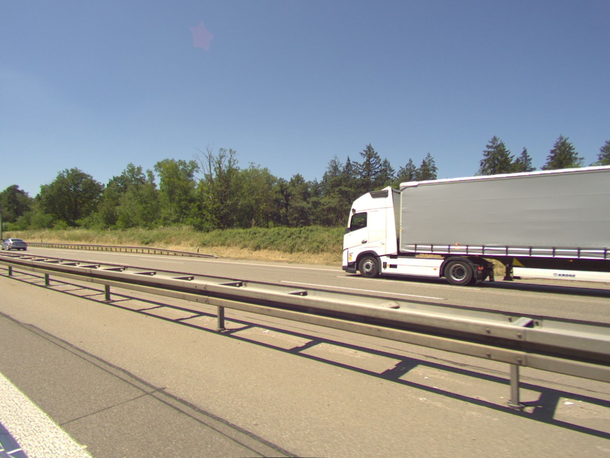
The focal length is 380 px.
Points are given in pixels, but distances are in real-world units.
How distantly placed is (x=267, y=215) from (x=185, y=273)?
61007 mm

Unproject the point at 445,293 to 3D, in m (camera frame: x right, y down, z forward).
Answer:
(4.16, 1.86, 11.54)

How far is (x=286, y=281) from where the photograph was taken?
1426 cm

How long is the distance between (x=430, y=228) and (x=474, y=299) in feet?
16.6

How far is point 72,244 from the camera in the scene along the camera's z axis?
6027 cm

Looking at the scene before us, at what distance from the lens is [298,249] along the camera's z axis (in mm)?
31222

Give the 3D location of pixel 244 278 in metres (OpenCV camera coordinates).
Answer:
(-2.39, 1.90, 14.93)

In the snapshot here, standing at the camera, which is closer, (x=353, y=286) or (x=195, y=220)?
(x=353, y=286)

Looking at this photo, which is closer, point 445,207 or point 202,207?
point 445,207

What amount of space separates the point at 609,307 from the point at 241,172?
72781 millimetres

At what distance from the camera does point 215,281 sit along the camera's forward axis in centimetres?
1313

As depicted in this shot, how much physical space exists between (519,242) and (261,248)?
76.6 ft

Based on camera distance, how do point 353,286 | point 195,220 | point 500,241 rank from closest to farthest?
point 353,286, point 500,241, point 195,220

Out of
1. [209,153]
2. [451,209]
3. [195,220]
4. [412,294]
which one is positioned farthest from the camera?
[209,153]

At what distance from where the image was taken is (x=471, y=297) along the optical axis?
1095 cm

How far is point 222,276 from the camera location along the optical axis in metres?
15.8

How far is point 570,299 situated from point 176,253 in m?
33.5

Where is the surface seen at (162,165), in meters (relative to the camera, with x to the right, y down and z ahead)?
(-25.88, -11.09, 67.60)

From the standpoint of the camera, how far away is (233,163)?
234ft

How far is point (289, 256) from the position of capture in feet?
102

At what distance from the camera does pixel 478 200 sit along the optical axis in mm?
14267

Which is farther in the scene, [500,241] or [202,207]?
[202,207]

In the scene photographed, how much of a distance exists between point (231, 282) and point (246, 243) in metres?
23.0
